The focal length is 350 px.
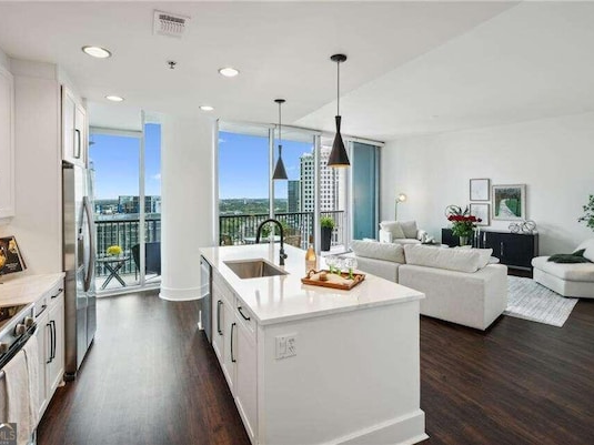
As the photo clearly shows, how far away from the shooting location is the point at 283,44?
8.19 feet

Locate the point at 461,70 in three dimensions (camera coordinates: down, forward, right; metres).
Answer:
(-1.81, 4.12, 1.96)

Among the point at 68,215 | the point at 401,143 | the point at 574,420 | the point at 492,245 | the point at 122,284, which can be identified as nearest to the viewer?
the point at 574,420

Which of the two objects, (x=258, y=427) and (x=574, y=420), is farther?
(x=574, y=420)

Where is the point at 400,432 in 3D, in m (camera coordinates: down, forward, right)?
(1.23, 2.05, 0.61)

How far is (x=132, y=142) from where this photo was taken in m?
5.70

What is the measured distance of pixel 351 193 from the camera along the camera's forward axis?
870 cm

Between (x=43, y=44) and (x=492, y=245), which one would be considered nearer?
(x=43, y=44)

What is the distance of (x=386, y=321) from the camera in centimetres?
202

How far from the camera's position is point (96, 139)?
5.67 metres

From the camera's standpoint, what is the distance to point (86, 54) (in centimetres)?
268

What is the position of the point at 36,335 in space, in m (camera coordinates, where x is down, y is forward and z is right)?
(0.68, 2.15, -1.57)

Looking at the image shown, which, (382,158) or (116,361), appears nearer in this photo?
(116,361)

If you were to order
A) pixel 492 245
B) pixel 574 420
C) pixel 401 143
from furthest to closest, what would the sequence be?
pixel 401 143, pixel 492 245, pixel 574 420

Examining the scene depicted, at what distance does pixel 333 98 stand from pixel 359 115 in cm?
287

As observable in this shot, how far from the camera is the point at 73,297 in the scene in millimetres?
2857

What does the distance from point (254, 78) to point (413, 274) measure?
2.79m

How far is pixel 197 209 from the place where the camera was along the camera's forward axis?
16.8ft

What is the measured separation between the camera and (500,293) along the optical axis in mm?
4021

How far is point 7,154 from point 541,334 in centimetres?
503

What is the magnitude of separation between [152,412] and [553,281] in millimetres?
5553

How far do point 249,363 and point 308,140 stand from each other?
6.31m

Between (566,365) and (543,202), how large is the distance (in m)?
4.71
